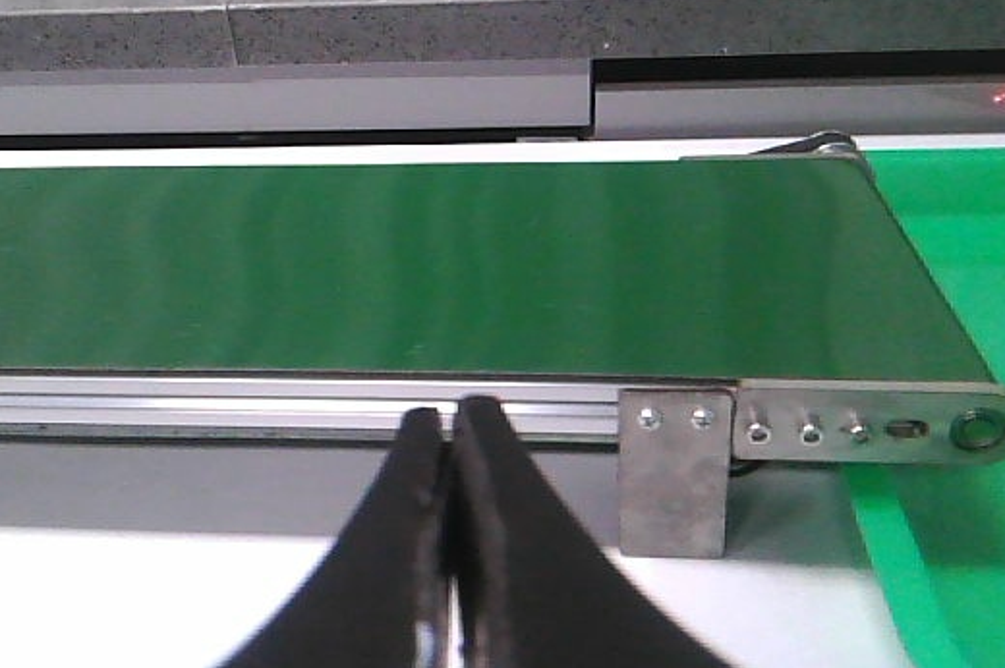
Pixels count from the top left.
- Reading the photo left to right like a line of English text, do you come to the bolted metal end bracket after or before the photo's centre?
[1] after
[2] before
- 1
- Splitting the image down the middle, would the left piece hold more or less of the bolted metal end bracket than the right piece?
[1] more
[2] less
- 2
